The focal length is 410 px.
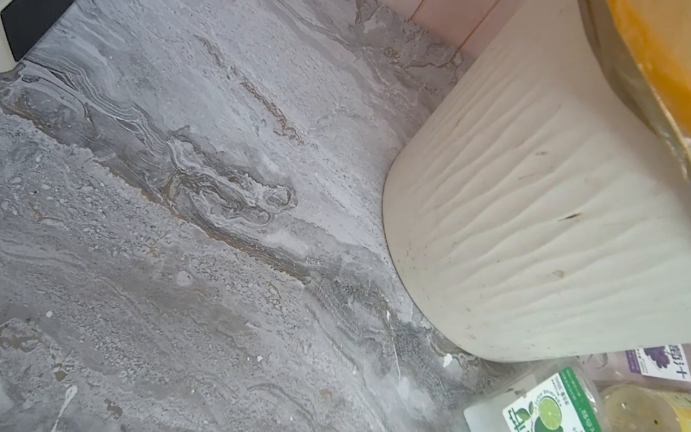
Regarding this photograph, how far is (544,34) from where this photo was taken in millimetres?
229

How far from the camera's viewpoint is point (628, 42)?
173 millimetres

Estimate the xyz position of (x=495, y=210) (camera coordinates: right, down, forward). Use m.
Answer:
(0.089, -0.002, 0.253)

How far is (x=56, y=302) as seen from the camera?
22.2 centimetres

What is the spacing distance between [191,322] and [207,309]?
0.042 feet

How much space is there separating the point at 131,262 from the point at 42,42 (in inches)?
6.54

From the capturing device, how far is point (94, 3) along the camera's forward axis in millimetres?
318

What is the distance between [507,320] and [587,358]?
16.8 cm

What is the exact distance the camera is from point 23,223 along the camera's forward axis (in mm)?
231

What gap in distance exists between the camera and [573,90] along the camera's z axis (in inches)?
8.15

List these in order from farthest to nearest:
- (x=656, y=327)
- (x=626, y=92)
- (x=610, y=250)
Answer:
(x=656, y=327)
(x=610, y=250)
(x=626, y=92)

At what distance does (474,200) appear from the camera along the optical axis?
0.266 m

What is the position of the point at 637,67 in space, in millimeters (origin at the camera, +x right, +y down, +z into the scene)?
(111, -52, 170)

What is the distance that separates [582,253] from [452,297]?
10.1 cm

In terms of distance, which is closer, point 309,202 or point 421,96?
point 309,202

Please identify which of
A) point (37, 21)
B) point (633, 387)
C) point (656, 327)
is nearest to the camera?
point (656, 327)

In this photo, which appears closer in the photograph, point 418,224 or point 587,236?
point 587,236

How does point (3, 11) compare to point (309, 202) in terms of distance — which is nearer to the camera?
point (3, 11)

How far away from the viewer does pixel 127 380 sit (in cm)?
22.2

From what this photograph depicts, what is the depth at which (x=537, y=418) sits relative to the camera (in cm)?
30.2

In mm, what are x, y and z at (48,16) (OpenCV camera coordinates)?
(-209, -130, 283)

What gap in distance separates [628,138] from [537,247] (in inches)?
2.81

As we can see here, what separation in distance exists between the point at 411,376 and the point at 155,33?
0.328m
